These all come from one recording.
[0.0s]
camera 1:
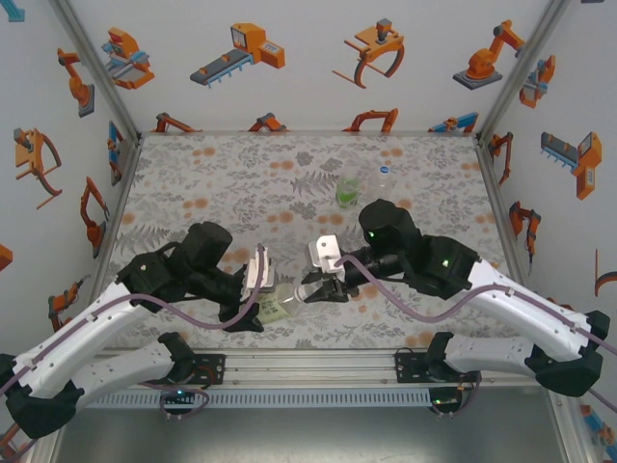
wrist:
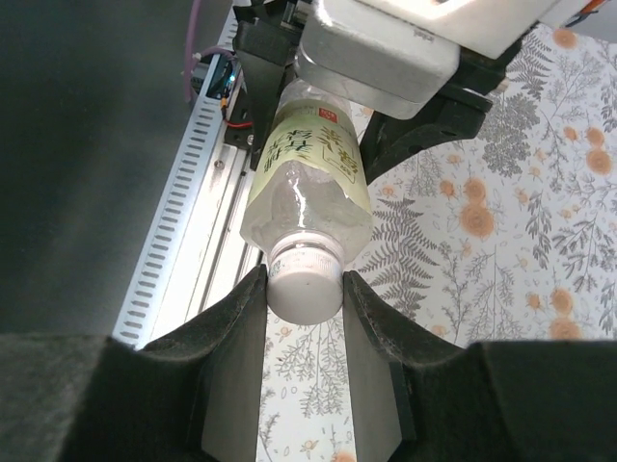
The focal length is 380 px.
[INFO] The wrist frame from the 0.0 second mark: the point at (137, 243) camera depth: 43.1 centimeters
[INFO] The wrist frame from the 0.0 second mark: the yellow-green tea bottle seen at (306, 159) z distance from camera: 17.1 centimeters
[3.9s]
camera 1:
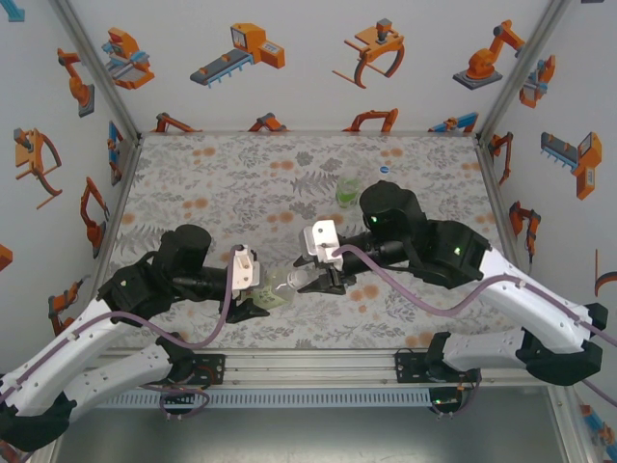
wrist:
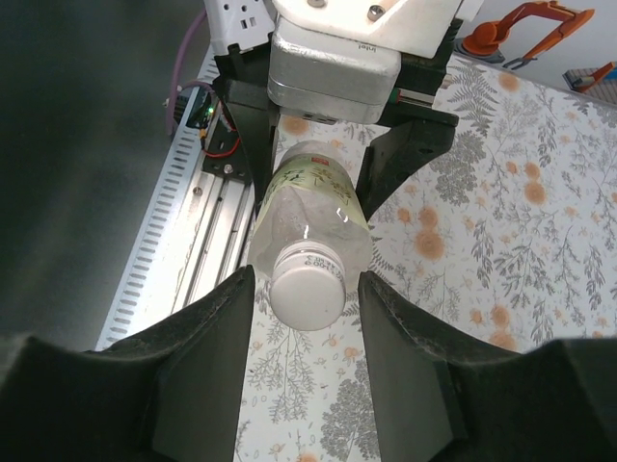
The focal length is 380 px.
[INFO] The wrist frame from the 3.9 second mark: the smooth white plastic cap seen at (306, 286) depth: 14.3 centimeters
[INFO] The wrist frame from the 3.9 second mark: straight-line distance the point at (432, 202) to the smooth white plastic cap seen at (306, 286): 47.4 centimeters
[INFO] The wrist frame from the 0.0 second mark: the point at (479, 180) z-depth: 50.6 centimeters
